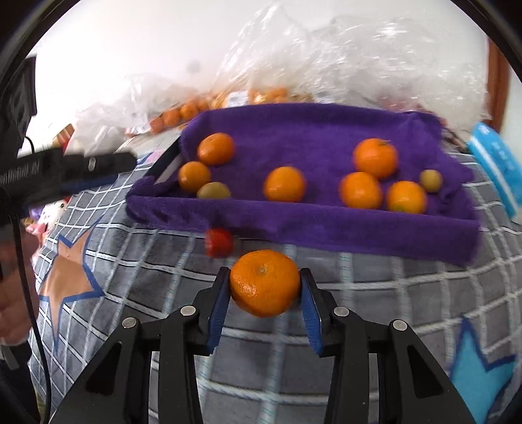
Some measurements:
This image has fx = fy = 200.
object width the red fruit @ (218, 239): 0.8 inches
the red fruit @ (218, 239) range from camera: 5.5 inches
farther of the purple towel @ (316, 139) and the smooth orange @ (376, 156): The purple towel
